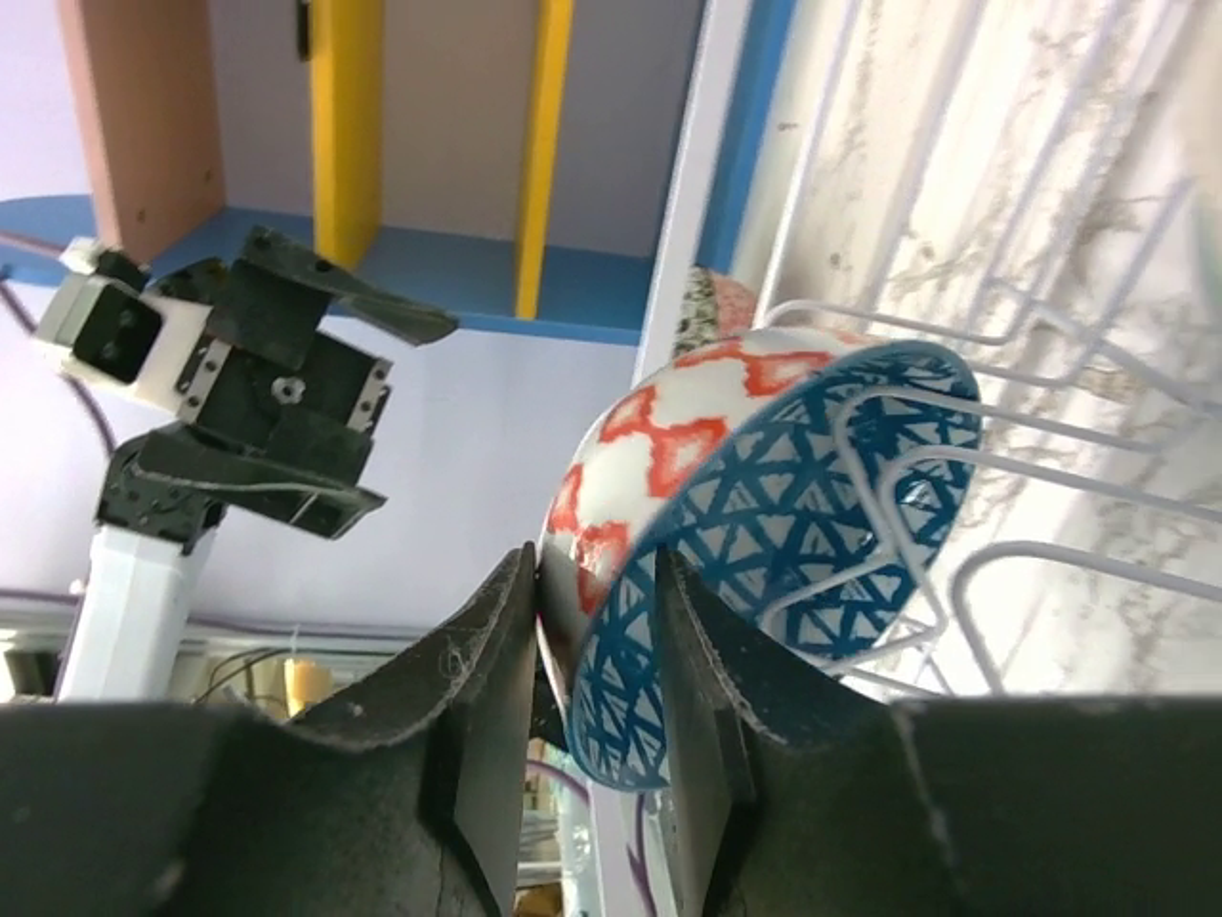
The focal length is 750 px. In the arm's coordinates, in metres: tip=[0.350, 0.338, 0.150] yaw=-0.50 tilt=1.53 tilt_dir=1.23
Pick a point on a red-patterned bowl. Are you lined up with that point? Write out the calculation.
Red-patterned bowl: at (764, 516)
Spot straight below the gripper: (1169, 613)
Offset right in the picture ~ -0.012 m
Offset up in the picture ~ 0.022 m
Picture right, in the arm's axes = (cos(yaw), sin(yaw)) = (cos(-0.50), sin(-0.50)) = (0.878, -0.479)
Picture up, in the arm's axes = (-sin(yaw), cos(yaw)) = (0.479, 0.878)
Move = offset right * picture right + offset up * picture up = -0.012 * (0.878, -0.479) + 0.022 * (0.479, 0.878) = (0.000, 0.025) m
Target = tip + move = (0.350, 0.338) + (0.000, 0.025) = (0.350, 0.363) m
Length of the move = sqrt(0.000**2 + 0.025**2) = 0.025 m
Lined up (within 0.02 m)? 0.025 >= 0.02, so no
